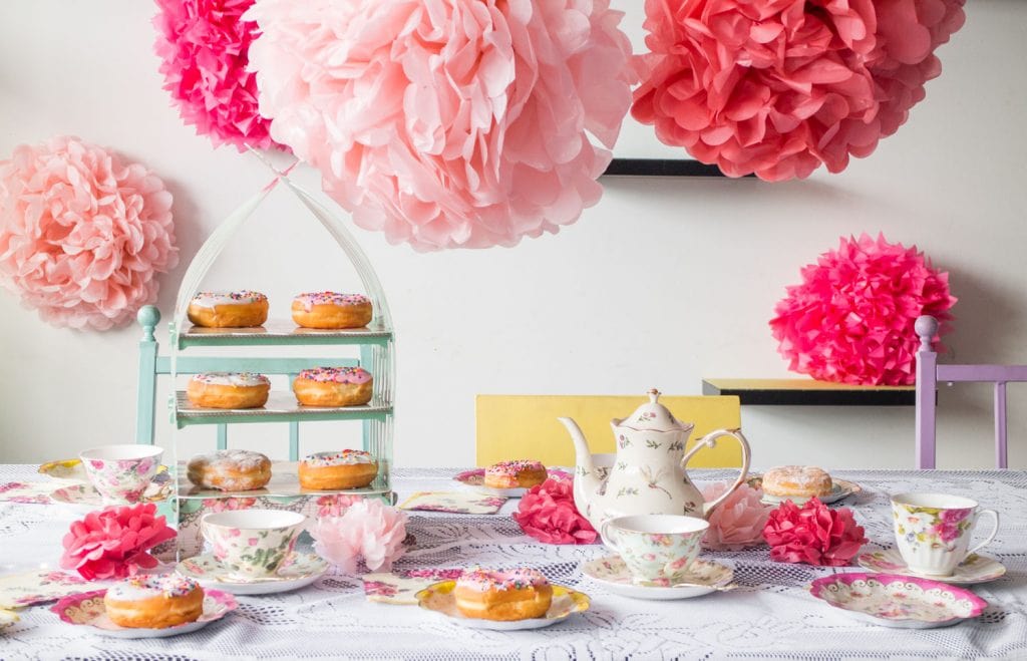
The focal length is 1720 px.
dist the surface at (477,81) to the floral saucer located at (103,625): 0.63 m
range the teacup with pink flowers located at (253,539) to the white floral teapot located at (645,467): 0.40 m
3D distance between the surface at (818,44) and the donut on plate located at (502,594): 0.58 m
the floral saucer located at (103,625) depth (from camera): 1.52 m
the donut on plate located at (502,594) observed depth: 1.54 m
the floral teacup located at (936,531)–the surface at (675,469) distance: 0.27 m
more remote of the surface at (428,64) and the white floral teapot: the white floral teapot
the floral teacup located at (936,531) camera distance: 1.68 m
